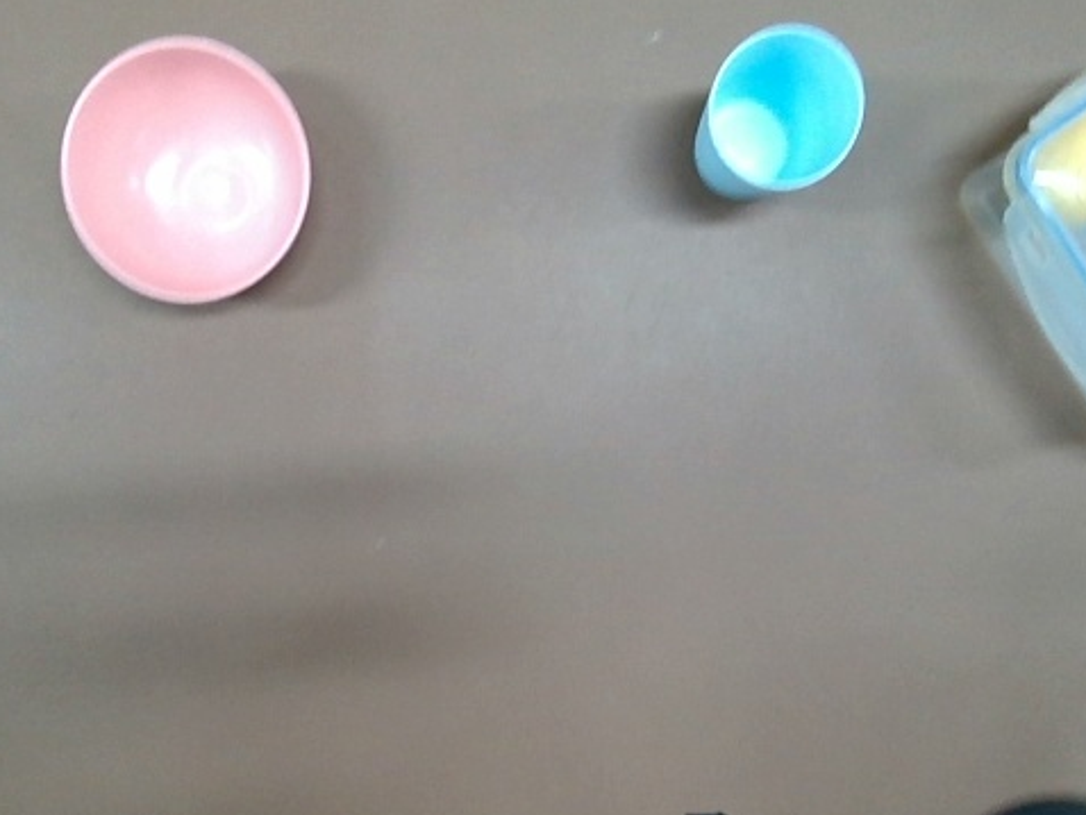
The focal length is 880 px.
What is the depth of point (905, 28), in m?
0.494
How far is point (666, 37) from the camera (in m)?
0.497
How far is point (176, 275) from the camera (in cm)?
49.5
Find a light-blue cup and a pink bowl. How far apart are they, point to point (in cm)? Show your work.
Light-blue cup: pixel (782, 119), depth ≈ 49.7 cm
Pink bowl: pixel (187, 153), depth ≈ 49.9 cm
Offset in the image plane ≈ 34.0 cm
Depth offset = 49.9 - 49.7 = 0.2 cm
Total distance = √(offset in the image plane² + depth offset²) = √(34.0² + 0.2²) = 34.0 cm
